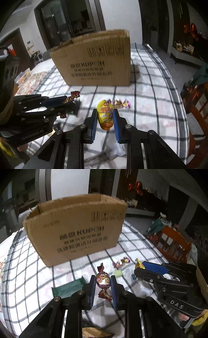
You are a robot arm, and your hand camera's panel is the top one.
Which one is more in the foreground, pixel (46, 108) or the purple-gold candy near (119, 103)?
The purple-gold candy near (119, 103) sits closer.
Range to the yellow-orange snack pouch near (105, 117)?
Around 4.3 inches.
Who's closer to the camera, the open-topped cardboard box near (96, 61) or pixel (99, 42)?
Going with pixel (99, 42).
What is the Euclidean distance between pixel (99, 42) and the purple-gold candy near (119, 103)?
approx 5.7 inches
